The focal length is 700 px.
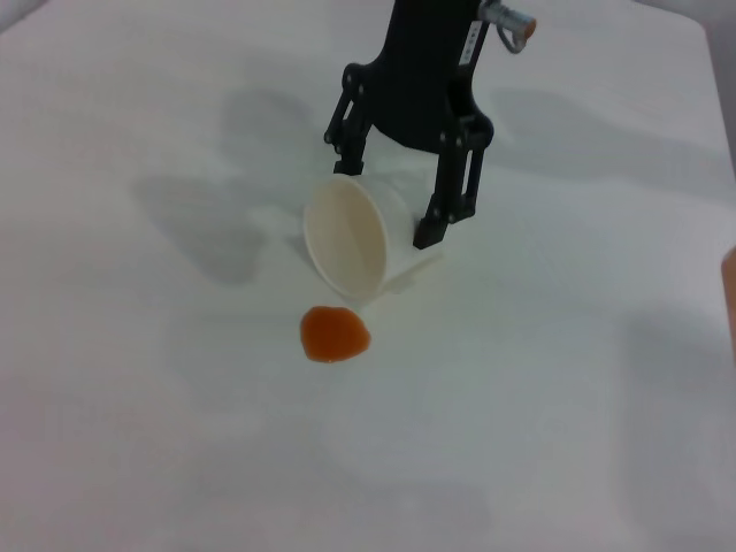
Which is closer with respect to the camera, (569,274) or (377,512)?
(377,512)

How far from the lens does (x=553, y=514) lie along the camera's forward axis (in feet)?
1.120

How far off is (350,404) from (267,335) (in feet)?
0.201

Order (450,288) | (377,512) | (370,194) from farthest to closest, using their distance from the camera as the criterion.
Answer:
(450,288) > (370,194) > (377,512)

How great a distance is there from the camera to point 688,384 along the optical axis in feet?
1.363

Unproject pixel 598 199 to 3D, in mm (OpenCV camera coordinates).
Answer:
(179, -60, 531)

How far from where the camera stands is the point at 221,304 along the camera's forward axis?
1.301ft

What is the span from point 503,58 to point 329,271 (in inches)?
14.14

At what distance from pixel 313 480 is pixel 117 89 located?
13.44 inches

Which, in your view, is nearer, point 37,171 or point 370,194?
point 370,194

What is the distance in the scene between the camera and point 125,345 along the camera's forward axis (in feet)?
1.199

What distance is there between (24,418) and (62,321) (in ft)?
0.195

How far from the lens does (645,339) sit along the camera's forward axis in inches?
17.15

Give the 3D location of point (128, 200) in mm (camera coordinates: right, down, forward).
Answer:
(-145, -49, 441)

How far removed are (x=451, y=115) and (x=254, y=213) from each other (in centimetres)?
16.1

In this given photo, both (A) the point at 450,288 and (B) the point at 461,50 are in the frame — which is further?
(A) the point at 450,288

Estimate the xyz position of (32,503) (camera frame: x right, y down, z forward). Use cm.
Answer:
(-14.0, 9.6, 30.2)

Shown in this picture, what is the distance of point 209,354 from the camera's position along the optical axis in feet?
1.216

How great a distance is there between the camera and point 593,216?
0.515 m

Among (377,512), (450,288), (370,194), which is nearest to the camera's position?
(377,512)

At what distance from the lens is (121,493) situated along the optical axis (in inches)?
12.26

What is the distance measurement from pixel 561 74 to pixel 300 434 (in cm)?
46.8

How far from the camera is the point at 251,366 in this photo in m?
0.370
